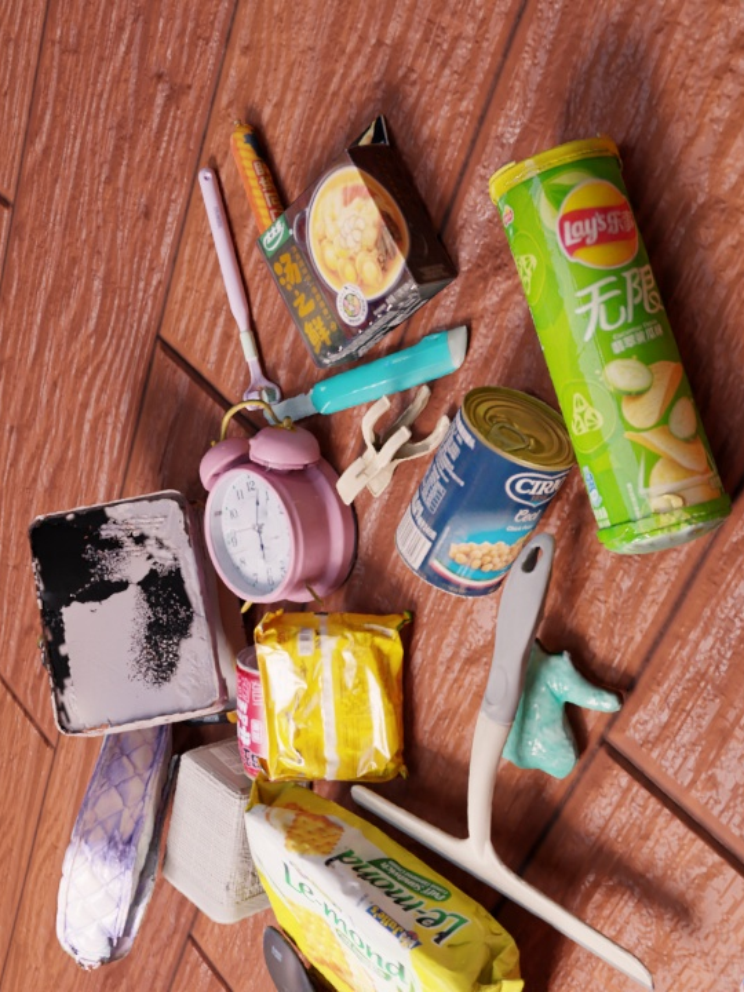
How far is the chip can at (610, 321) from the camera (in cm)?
68.3
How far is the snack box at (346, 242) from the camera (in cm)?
84.1
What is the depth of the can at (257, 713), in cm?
96.6
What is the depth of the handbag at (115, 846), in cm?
107.2
